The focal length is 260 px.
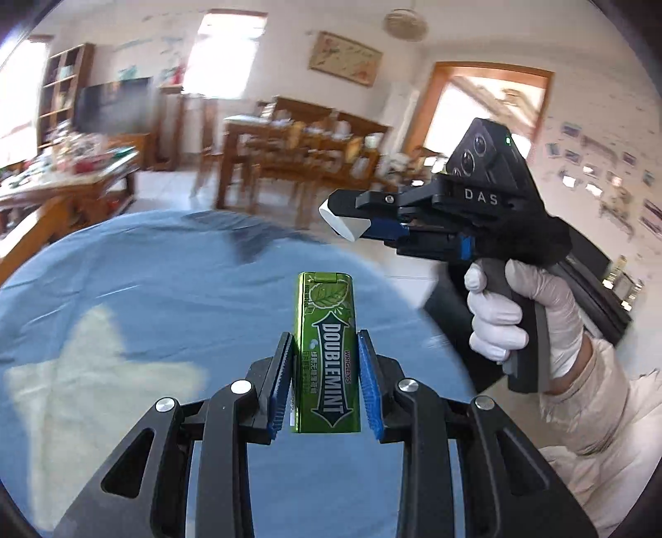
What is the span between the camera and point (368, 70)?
9.141ft

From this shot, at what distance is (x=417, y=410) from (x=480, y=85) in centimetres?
459.0

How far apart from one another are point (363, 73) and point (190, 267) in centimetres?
397.7

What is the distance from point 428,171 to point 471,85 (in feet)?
7.042

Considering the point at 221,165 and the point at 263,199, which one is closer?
the point at 221,165

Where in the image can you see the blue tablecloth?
(145, 290)

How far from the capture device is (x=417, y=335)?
273 mm

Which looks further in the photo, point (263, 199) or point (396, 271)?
point (263, 199)

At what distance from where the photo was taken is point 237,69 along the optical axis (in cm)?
241.4

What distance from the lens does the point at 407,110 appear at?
296.3 centimetres

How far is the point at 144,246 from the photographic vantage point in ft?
0.857

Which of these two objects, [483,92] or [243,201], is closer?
[243,201]

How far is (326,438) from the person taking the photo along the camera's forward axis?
15.8cm

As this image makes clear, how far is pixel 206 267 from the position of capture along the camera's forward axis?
0.270 metres

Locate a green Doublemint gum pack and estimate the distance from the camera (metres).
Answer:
(327,352), 0.110 metres

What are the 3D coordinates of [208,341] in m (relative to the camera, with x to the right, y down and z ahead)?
(-0.099, 0.054, 0.197)

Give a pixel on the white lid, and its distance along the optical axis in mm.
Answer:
(342, 222), 169 mm

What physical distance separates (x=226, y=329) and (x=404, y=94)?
392.9 centimetres

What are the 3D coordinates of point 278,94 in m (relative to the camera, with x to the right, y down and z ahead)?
(-0.629, -2.501, 2.795)

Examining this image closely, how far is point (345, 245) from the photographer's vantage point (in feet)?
6.864
